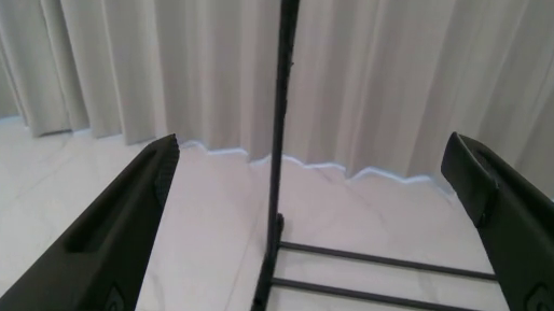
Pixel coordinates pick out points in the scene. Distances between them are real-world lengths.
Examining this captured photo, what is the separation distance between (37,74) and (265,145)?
3.301 ft

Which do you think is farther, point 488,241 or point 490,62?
point 490,62

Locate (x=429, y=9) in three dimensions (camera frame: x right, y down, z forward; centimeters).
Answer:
(51.7, -49.6, 115.9)

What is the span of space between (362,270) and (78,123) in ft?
4.44

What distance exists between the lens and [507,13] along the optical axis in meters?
1.10

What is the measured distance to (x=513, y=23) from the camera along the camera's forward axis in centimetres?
109.9

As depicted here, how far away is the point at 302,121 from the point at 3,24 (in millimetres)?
1224

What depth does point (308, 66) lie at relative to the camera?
4.367 ft

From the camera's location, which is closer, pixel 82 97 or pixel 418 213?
pixel 418 213

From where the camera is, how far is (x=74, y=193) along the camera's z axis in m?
1.25

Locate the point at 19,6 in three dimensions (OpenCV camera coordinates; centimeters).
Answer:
(-98.9, -57.3, 134.7)

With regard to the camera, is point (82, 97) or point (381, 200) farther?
point (82, 97)

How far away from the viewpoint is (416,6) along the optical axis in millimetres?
1166

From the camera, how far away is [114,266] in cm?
14.0

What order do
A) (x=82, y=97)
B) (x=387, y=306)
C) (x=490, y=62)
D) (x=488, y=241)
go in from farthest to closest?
(x=82, y=97)
(x=490, y=62)
(x=387, y=306)
(x=488, y=241)

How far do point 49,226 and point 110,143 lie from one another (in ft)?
1.68

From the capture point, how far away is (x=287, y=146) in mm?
1527

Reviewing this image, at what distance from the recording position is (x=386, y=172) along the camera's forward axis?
1.49 metres

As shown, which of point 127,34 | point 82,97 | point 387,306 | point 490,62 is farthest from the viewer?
point 82,97

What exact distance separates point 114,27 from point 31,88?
50.1 centimetres

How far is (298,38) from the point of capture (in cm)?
129.4

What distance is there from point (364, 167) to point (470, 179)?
1305 mm

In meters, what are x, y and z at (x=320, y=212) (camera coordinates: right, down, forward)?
(0.160, 0.206, 1.257)
